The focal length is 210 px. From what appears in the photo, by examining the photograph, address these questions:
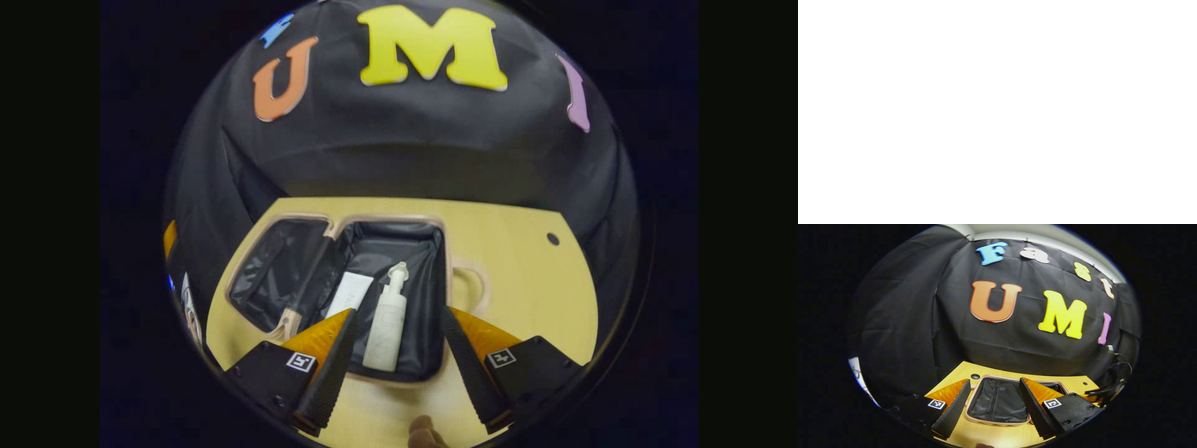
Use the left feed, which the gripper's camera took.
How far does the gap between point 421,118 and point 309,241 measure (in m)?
0.46

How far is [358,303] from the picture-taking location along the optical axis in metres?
0.34

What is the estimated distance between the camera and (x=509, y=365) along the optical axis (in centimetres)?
6.5

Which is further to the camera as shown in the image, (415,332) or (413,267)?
(413,267)

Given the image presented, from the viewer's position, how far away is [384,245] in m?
0.46

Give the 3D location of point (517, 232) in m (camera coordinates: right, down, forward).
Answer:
(0.334, -0.035, 0.484)

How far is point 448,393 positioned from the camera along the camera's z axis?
23.0cm

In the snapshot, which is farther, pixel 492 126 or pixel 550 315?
pixel 492 126

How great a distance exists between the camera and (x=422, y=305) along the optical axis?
34.6 cm

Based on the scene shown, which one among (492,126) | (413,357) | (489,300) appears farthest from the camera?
(492,126)

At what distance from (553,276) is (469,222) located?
0.907ft

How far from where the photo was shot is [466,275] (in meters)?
0.40

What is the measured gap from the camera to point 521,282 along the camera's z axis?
369mm

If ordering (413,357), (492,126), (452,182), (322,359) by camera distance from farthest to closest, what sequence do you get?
(452,182), (492,126), (413,357), (322,359)

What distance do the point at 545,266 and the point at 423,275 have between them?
30.2cm

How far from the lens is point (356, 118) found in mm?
453

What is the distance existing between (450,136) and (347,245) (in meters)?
0.43

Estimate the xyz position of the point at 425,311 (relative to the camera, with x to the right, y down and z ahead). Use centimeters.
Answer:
(5.2, 13.6, 33.5)

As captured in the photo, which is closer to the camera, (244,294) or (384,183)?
(244,294)

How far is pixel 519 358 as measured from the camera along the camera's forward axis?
0.223 feet

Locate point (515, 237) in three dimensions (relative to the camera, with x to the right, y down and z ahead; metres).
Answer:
(0.316, -0.019, 0.472)

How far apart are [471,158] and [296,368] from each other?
638 millimetres

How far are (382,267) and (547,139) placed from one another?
0.63 m
